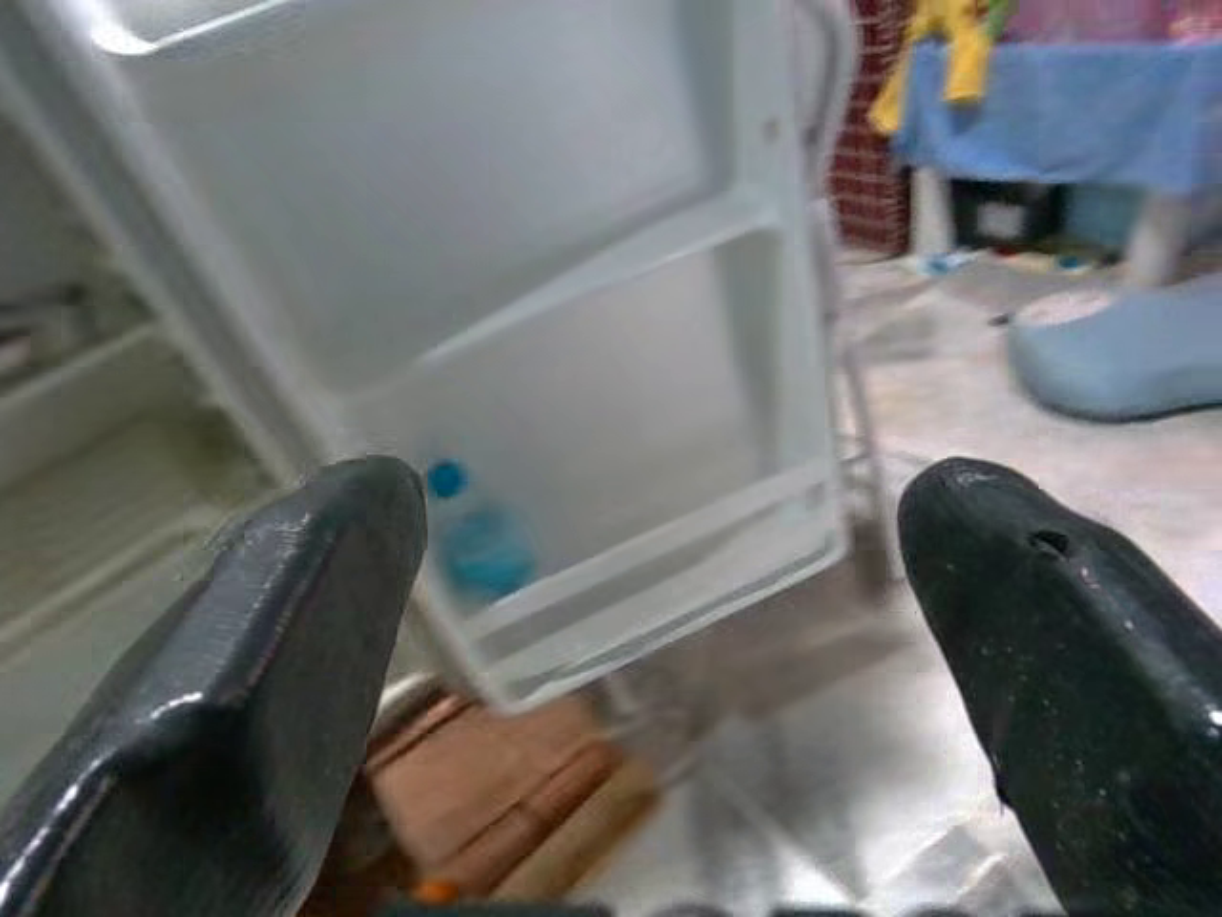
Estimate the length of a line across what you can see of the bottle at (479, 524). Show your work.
Real size ≈ 6.3 cm
Edges: (438, 545), (508, 510)
Apparent size = sqrt((508 - 438)^2 + (545 - 510)^2) = 78 px
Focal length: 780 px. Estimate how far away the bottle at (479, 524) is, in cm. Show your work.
Depth = focal length * real size / apparent size = 780 * 6.3 / 78 = 63.0 cm
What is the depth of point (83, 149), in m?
0.46
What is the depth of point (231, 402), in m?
0.56
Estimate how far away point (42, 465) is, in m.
0.79
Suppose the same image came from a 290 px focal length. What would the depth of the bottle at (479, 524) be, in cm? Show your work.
Depth = focal length * real size / apparent size = 290 * 6.3 / 78 = 23.4 cm
